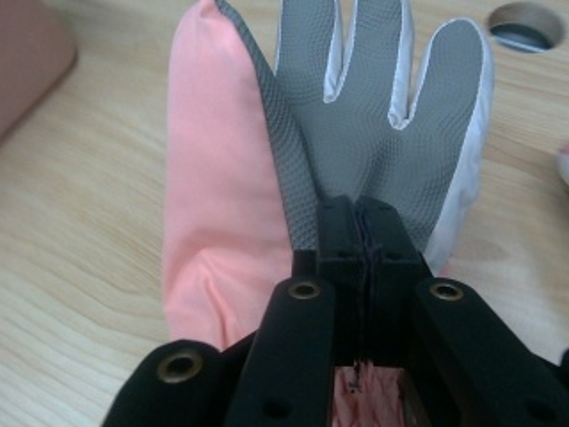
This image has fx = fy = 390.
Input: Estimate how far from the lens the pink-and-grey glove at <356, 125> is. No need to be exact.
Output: 16 centimetres.
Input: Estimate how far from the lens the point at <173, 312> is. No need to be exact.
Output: 17 centimetres.
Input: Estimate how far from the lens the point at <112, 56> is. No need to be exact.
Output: 29 centimetres.
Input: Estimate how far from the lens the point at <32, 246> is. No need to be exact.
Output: 23 centimetres.
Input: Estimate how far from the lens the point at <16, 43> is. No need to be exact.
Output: 25 centimetres.
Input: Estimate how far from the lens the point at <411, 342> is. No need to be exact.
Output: 7 centimetres.
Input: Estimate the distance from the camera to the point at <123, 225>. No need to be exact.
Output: 22 centimetres.
